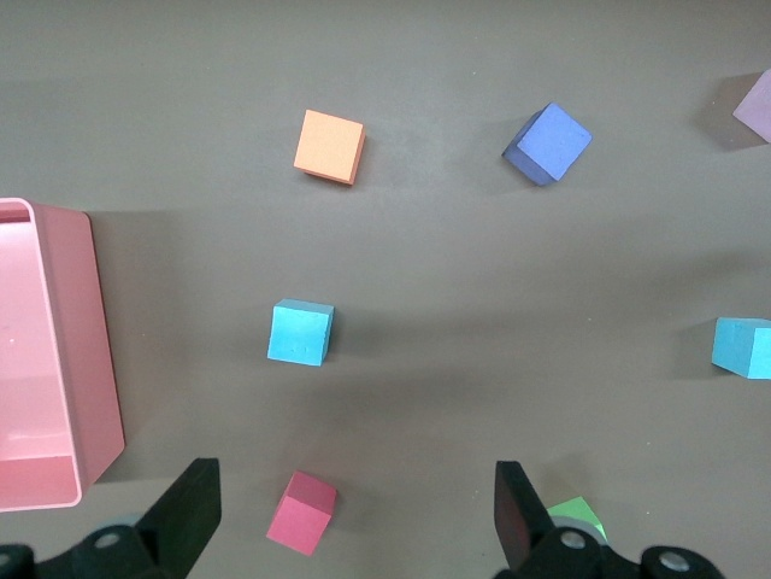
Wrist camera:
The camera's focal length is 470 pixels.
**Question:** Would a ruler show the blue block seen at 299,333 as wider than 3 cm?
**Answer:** Yes.

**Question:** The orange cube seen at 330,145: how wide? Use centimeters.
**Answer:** 6.4 cm wide.

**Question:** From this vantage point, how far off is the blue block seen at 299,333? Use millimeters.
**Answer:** 514 mm.

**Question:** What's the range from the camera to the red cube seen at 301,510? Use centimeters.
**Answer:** About 54.6 cm.

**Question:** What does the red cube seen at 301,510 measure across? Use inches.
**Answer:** I'd estimate 2.4 in.

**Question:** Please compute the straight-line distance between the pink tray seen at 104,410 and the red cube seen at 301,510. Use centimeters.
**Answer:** Around 26.1 cm, point to point.

